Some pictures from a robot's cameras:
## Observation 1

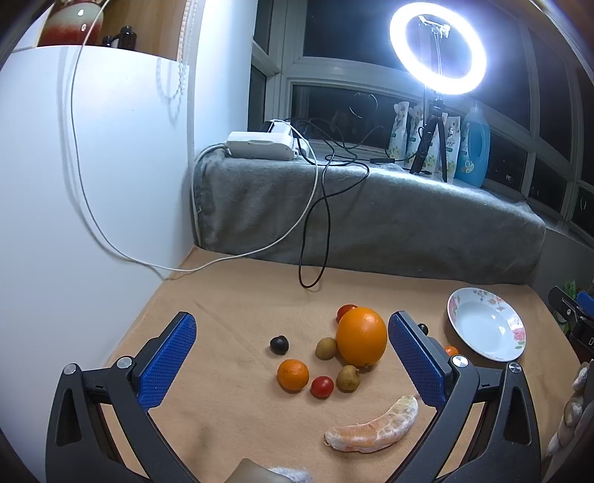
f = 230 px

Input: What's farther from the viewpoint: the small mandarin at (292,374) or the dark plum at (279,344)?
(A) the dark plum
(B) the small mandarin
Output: (A)
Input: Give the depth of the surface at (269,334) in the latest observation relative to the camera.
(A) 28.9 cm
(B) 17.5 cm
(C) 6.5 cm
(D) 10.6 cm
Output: (A)
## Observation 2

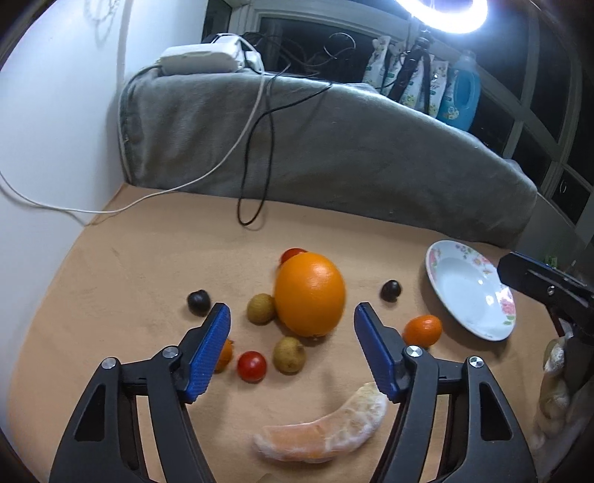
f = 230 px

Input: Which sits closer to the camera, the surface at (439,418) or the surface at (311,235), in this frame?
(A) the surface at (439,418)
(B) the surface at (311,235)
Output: (A)
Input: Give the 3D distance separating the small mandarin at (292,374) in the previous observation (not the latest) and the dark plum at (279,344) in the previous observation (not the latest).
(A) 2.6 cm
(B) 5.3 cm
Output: (B)
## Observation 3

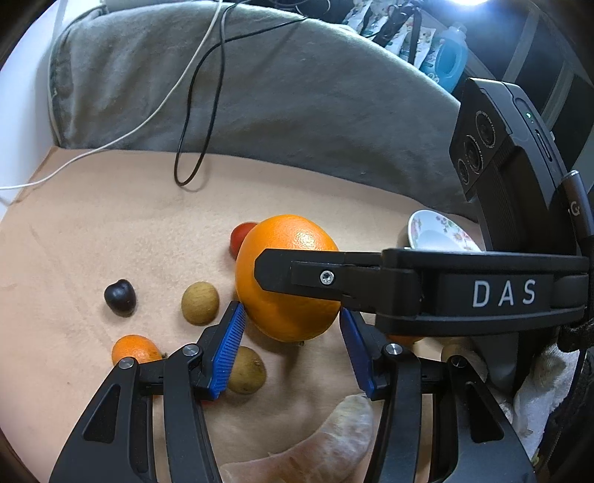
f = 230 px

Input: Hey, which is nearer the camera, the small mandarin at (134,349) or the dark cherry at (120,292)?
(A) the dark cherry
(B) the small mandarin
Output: (B)
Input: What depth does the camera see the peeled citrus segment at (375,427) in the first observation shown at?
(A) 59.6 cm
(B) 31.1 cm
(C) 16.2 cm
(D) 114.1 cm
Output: (C)
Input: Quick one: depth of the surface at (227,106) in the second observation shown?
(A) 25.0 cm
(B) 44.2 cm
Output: (A)
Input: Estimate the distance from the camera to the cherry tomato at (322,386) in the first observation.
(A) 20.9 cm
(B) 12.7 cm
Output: (A)
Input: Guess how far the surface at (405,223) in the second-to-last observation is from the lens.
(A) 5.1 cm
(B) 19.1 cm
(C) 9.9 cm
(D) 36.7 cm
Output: (D)
